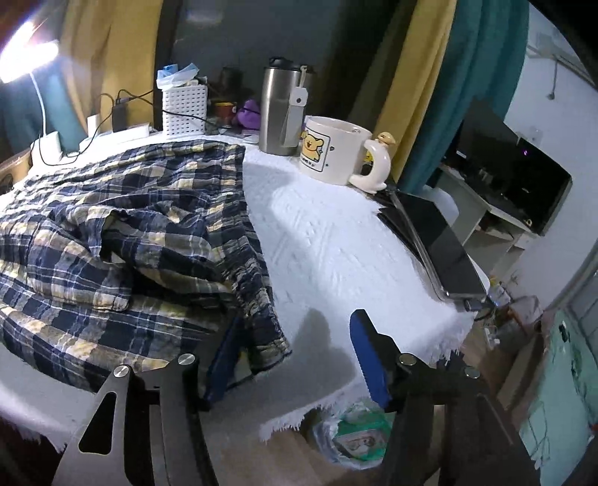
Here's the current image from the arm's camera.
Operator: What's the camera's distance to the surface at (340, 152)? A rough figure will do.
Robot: 28 cm from the camera.
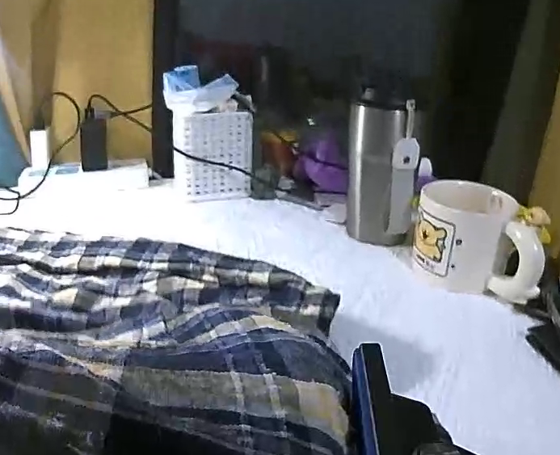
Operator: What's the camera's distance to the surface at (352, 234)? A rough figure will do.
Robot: 55 cm from the camera.
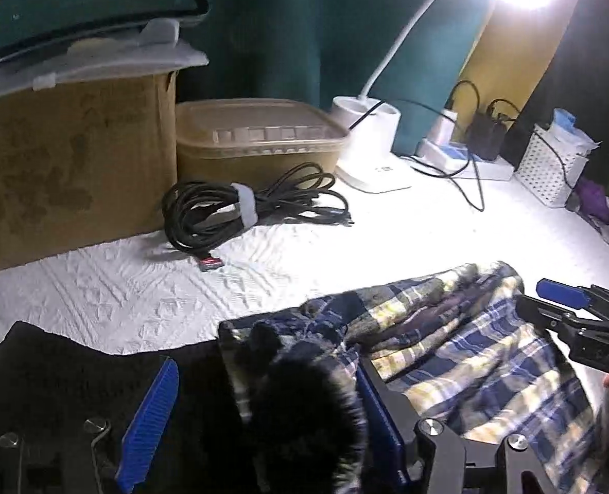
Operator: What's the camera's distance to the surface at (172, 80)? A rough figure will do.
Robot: 16 cm from the camera.
